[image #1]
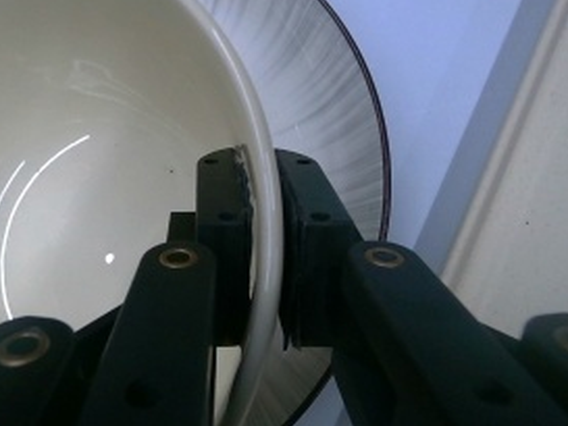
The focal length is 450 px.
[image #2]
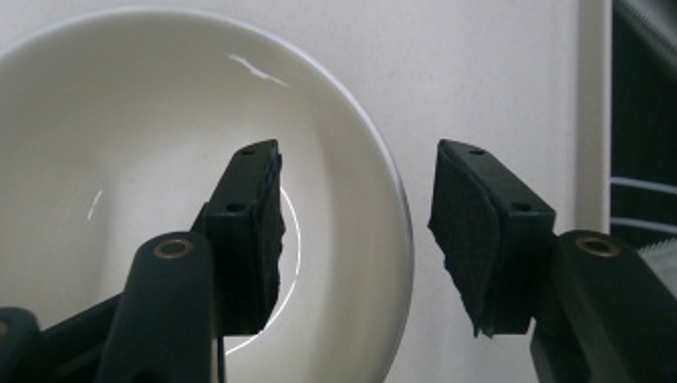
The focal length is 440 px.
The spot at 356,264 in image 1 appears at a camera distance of 7.5 cm.
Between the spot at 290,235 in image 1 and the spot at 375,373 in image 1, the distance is 3.0 cm.
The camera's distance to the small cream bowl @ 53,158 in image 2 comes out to 13.6 cm.
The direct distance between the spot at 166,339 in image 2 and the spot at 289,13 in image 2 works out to 15.3 cm.
